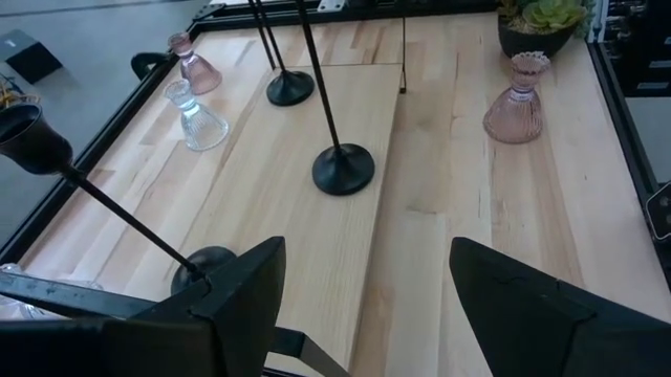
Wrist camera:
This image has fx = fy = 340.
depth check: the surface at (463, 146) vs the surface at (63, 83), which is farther the surface at (63, 83)
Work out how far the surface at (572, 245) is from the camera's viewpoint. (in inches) 13.1 inches
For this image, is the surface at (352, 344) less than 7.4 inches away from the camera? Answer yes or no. no
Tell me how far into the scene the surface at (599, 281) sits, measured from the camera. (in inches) 12.2 inches
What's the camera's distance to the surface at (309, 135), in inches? 16.7 inches
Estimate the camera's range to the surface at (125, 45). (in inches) 116.6 inches
